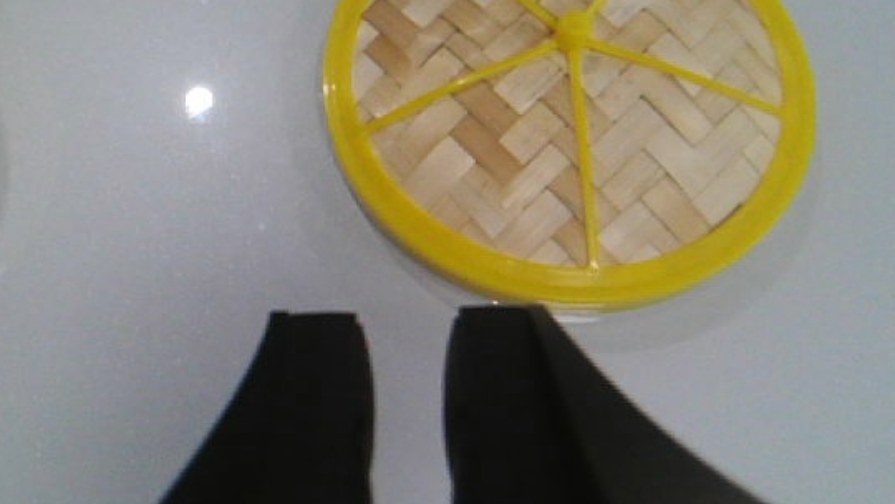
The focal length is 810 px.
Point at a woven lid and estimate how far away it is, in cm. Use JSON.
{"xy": [569, 85], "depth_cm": 34.7}
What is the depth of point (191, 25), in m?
0.409
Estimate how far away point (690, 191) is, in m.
0.336
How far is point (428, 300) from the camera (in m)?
0.344
